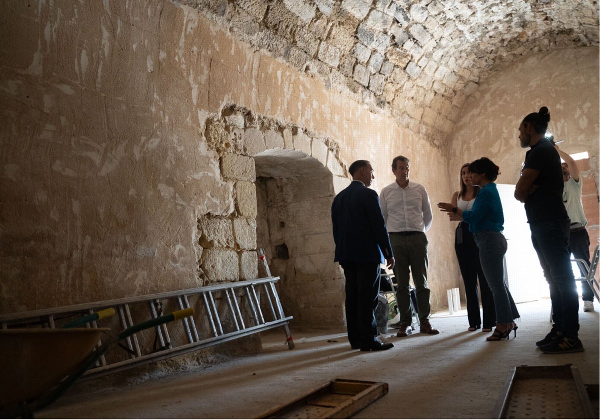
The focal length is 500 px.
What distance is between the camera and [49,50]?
10.1ft

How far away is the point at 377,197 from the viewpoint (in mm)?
3773

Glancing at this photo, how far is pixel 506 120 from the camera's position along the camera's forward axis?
8125 millimetres

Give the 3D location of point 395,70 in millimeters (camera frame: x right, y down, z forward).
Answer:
(1263, -1837, 6582)

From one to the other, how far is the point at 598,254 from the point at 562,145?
3.87 meters

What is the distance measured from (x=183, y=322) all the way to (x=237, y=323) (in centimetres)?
43

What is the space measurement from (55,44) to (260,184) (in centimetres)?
317

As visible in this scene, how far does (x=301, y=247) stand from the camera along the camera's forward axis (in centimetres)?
576

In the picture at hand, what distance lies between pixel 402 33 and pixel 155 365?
480cm

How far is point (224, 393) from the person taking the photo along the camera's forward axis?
8.38 feet

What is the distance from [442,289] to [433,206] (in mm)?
1266

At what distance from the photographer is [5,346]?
1587mm

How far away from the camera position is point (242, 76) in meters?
4.45

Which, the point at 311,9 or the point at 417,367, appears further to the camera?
the point at 311,9

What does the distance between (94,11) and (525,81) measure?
692 centimetres

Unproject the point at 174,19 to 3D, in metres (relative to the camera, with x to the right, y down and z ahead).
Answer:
(-0.98, -1.48, 3.88)

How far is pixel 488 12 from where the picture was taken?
6.52 metres

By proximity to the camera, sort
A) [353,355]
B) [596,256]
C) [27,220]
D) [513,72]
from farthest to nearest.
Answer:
1. [513,72]
2. [596,256]
3. [353,355]
4. [27,220]

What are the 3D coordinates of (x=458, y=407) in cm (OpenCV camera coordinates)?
(64, 80, 202)

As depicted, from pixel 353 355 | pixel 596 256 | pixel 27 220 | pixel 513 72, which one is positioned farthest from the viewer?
pixel 513 72

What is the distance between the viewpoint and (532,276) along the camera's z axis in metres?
7.63

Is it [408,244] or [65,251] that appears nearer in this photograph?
[65,251]

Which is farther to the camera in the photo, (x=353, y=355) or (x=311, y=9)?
(x=311, y=9)
